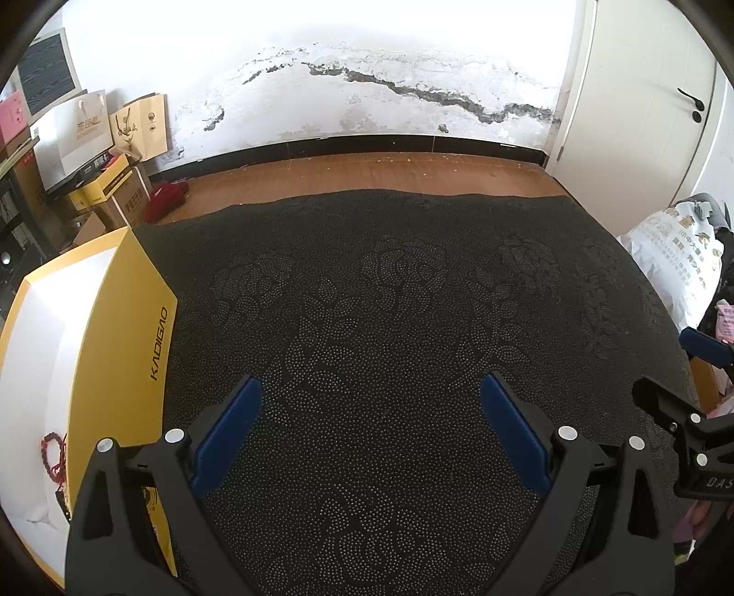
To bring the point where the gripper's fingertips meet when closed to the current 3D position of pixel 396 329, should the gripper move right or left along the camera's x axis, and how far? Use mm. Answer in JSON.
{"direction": "right", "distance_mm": 25}

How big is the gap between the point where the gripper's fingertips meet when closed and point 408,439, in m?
0.096

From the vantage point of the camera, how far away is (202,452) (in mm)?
62

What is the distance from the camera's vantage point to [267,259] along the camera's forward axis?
0.293 metres

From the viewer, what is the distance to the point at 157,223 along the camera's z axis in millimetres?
1064

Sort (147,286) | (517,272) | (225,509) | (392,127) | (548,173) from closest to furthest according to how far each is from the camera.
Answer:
(225,509), (147,286), (517,272), (392,127), (548,173)

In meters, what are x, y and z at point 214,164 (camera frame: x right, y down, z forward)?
(-0.854, -0.740, 1.265)

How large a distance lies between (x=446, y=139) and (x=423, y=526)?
5.418 ft

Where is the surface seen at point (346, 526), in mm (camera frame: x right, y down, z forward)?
(-15, 159, 147)

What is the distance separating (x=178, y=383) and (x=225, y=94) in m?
1.430

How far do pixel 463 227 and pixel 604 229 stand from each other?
1.039 feet

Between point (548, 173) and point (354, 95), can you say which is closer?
point (354, 95)

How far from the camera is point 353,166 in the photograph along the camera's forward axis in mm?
1295

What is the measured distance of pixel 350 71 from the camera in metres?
1.021

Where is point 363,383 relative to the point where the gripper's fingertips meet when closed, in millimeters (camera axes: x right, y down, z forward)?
(-4, 33, 85)

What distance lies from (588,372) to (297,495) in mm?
287

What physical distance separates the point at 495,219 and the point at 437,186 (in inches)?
37.93

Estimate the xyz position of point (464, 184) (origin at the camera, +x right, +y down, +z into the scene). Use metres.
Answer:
(0.470, -0.555, 1.240)

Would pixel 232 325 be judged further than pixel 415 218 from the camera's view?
No

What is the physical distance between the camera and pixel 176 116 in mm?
978

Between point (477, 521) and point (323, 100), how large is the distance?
5.017 ft

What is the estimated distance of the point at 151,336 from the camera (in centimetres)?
19.2

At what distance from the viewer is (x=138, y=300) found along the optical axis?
7.05 inches

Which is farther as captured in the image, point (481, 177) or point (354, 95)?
point (481, 177)

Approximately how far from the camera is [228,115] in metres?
1.076

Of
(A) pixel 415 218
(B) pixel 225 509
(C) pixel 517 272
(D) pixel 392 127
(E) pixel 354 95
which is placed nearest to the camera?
(B) pixel 225 509

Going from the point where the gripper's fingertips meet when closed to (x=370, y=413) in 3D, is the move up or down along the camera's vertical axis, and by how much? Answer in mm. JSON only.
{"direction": "down", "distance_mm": 53}
